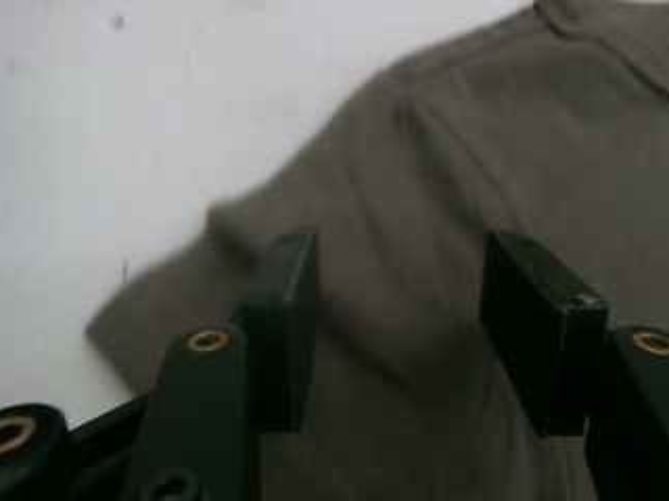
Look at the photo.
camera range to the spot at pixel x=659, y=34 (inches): 6.4
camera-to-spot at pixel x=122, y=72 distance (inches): 6.1
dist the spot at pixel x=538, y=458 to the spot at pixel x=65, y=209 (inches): 5.4
